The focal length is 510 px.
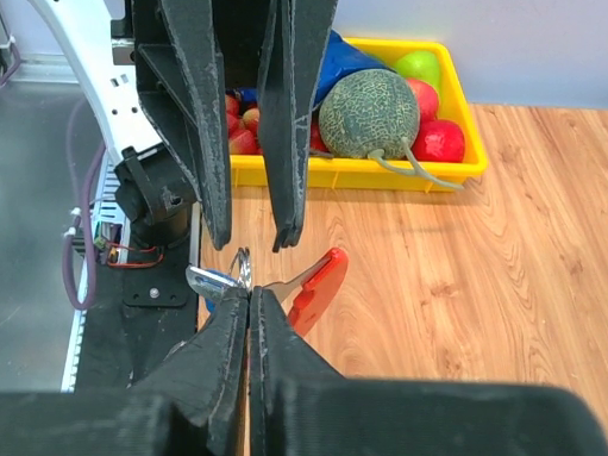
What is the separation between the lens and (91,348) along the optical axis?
50.1 cm

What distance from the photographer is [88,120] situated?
0.676 metres

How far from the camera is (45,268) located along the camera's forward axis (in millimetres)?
544

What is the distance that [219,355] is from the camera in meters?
0.093

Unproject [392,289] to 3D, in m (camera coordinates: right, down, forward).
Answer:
(0.100, 0.072, 0.605)

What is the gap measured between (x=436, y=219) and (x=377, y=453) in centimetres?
66.2

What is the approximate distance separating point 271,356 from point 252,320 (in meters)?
0.025

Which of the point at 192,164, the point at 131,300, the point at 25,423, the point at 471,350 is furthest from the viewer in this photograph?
the point at 471,350

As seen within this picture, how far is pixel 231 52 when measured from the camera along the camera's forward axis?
19.4 centimetres

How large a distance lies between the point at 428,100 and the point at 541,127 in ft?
0.731

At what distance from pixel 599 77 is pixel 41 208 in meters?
0.858

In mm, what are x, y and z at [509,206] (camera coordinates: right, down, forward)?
(269, -28, 706)

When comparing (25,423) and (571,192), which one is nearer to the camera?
(25,423)

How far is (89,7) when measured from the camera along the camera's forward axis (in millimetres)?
445

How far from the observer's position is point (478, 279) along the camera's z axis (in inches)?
24.93

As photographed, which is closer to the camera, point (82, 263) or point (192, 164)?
point (192, 164)

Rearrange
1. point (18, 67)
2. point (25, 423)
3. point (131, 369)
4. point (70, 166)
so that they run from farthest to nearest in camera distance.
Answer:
point (18, 67) > point (70, 166) > point (131, 369) > point (25, 423)

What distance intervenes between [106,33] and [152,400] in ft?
1.617

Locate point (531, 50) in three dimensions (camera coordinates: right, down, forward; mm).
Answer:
(338, -266, 811)

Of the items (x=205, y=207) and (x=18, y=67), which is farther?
(x=18, y=67)

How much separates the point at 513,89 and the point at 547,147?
0.139m

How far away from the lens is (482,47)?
0.798 m

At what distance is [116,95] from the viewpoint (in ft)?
1.498
